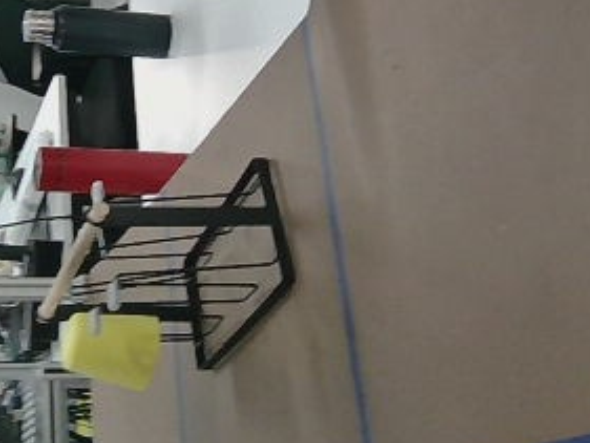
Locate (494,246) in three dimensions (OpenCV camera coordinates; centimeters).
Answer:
(13.1, 1.6, 67.2)

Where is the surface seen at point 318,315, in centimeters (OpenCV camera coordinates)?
(2.1, 8.9, 93.1)

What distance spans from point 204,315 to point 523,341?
65.6 centimetres

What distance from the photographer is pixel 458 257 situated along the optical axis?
2.335 ft

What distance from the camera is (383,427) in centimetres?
81.2

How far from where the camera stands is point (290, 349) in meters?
0.996

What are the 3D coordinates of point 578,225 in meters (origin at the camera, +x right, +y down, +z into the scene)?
(0.163, 0.002, 0.595)

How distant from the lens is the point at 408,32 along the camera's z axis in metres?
0.779

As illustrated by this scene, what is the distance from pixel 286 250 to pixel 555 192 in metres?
0.417

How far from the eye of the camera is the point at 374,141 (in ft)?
2.727

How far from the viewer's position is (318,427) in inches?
36.56

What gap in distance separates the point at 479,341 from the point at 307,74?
371mm

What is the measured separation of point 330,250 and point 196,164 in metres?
0.446

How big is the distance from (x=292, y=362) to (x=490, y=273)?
0.356 m

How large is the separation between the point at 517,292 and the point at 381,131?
221 millimetres

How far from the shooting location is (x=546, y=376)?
621 mm

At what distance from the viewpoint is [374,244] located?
0.830 m

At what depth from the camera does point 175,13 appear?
179.1 centimetres
